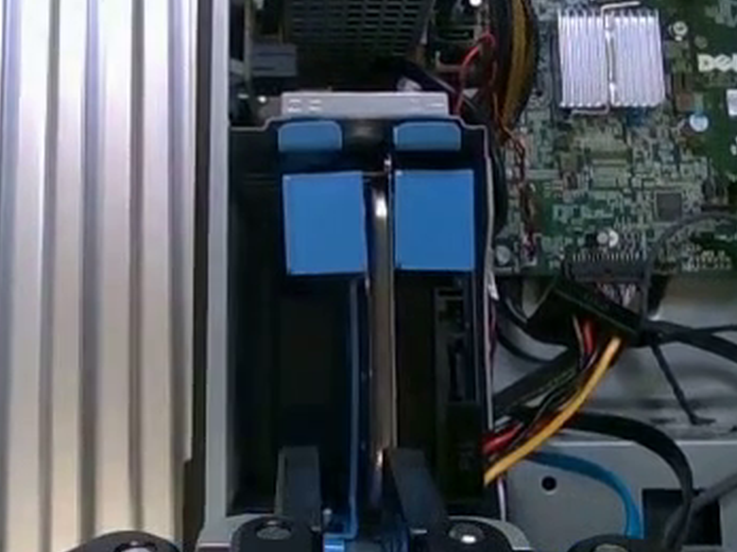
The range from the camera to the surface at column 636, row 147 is 370 mm.
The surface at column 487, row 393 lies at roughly 222 mm from the camera.
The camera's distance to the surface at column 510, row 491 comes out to 271 mm.
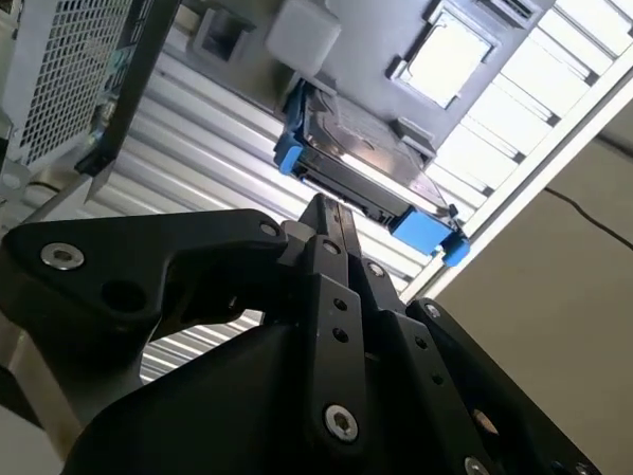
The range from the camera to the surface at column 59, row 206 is 284 mm.
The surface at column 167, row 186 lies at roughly 385 mm from the camera.
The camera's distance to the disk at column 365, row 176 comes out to 216 mm.
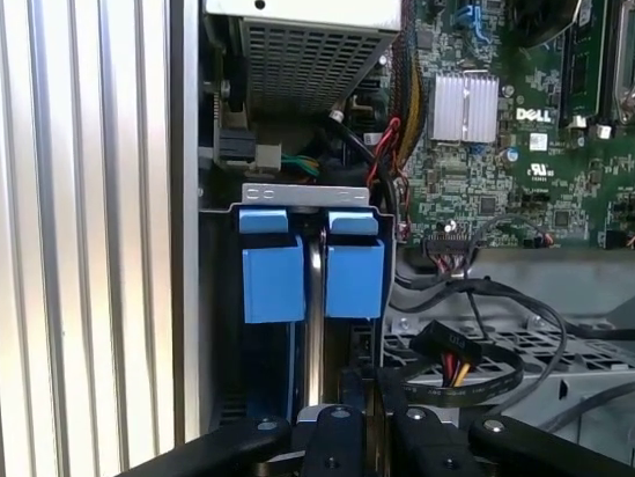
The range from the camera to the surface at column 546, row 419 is 241 mm.
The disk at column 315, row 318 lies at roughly 169 mm from the camera.
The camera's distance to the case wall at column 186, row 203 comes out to 143 mm.
